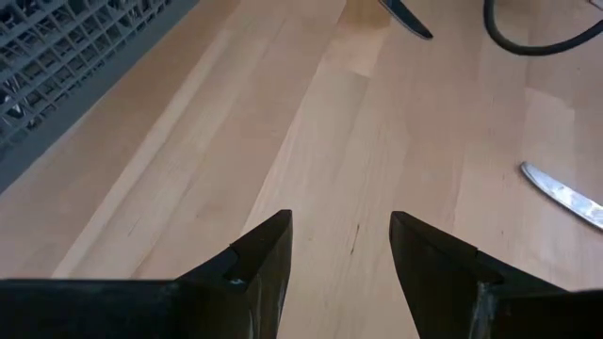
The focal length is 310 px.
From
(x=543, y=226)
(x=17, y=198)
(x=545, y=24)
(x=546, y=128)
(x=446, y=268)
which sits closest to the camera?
(x=446, y=268)

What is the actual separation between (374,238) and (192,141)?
14.9 centimetres

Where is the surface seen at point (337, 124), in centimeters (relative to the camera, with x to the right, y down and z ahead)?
(2.7, -3.8, 24.4)

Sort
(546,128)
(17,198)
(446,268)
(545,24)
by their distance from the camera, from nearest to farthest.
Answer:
(446,268)
(17,198)
(546,128)
(545,24)

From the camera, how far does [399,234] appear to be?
0.309 ft

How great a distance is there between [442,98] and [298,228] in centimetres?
17.3

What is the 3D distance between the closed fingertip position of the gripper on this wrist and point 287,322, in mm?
106

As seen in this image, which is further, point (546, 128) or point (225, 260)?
point (546, 128)

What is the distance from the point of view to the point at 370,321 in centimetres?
19.0

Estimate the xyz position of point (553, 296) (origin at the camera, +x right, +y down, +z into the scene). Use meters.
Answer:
(0.035, 0.017, 0.042)

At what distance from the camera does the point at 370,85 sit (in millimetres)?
264

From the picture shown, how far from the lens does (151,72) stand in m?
0.245

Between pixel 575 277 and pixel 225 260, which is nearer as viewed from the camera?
pixel 225 260

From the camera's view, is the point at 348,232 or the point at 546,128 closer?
the point at 348,232

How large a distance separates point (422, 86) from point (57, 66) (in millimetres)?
272

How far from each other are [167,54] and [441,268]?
265 mm

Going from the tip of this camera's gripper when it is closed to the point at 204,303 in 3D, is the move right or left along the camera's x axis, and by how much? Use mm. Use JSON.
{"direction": "left", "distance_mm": 24}

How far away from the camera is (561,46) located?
12.18 inches

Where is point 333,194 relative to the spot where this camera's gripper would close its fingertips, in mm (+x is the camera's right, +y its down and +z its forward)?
(11, -3, 111)

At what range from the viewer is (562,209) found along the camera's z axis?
0.235 meters

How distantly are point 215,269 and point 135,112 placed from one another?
0.208 metres

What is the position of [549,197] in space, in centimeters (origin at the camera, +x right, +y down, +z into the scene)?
(19.4, 1.9, 23.8)

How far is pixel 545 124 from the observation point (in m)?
0.267

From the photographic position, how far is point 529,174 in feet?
0.791

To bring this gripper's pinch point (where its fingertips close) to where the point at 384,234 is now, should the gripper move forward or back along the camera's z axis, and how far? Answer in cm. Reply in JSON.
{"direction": "forward", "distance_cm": 10.4}

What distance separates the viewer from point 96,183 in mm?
205

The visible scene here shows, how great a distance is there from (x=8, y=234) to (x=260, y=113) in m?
0.179
